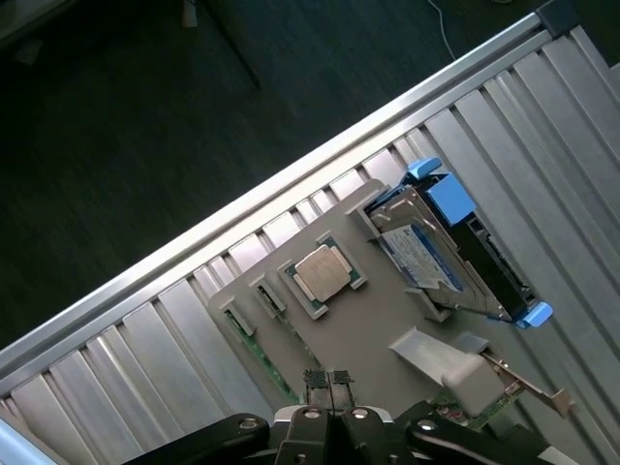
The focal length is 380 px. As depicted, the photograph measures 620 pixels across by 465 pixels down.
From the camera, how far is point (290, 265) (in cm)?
35.7

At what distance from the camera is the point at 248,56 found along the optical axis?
125.4 centimetres

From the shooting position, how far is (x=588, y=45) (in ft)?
1.369

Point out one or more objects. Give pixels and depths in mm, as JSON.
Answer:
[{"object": "ram", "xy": [254, 348], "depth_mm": 341}, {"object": "hard drive", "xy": [436, 256], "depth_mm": 263}, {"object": "holder", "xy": [387, 324], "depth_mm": 368}, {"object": "processor chip", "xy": [324, 274], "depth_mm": 354}]

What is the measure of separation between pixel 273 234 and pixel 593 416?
14.90 inches

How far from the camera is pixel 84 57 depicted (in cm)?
121.4

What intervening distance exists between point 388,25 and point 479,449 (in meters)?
1.456

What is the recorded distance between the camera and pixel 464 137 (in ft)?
1.311

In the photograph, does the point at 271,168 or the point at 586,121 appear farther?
the point at 271,168

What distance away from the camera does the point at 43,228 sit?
1.153 m

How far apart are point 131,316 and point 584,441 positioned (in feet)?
1.552

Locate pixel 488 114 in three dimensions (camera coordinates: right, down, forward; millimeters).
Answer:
(191, -130, 402)

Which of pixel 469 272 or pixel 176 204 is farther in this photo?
pixel 176 204

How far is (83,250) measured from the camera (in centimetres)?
115.1

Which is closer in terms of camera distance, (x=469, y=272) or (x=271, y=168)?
(x=469, y=272)

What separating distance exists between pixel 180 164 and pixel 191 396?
964mm

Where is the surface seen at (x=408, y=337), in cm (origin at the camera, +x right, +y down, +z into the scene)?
(9.5, 9.6, 36.4)

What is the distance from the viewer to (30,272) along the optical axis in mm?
1137
